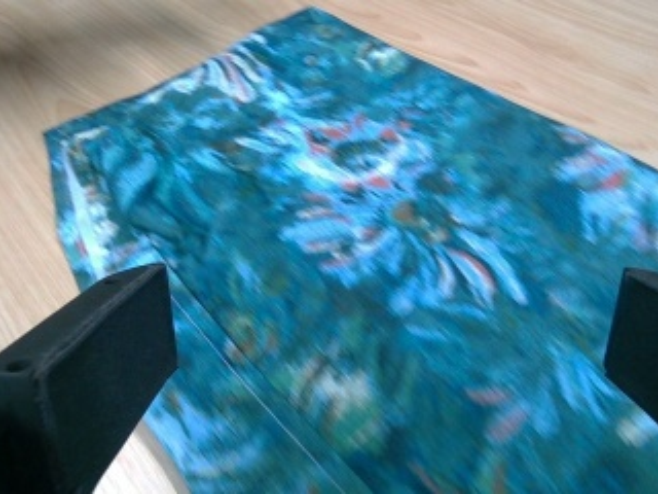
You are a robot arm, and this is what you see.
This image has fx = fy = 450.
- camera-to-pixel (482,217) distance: 20.4 centimeters
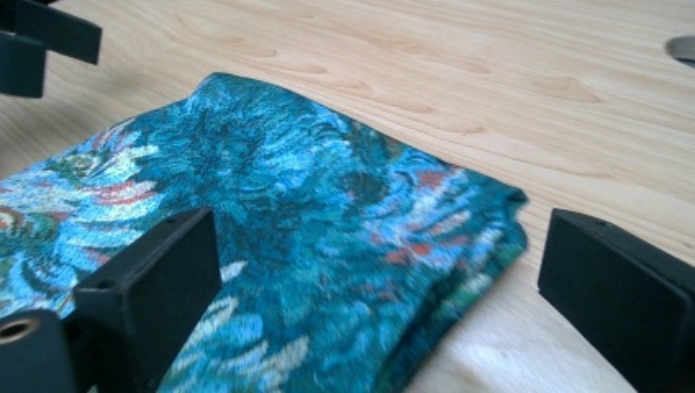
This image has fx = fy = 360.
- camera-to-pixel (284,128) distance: 17.4 centimeters
